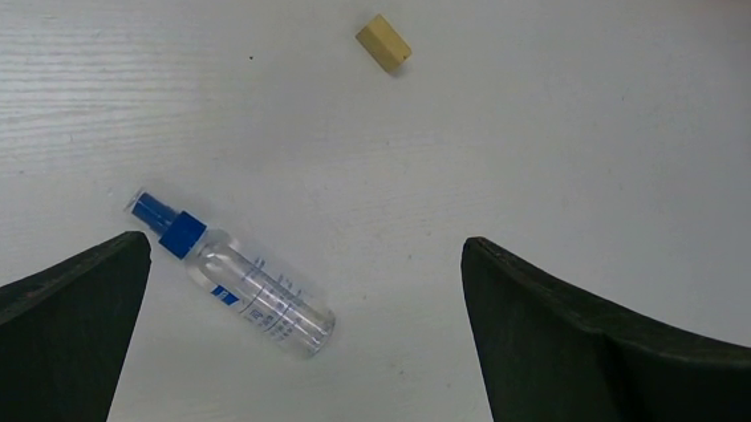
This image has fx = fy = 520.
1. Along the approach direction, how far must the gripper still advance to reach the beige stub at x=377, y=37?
18.8 centimeters
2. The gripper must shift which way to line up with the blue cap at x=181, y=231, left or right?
left
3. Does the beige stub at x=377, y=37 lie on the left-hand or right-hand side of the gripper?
right
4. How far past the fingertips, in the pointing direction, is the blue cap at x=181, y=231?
7.3 centimeters
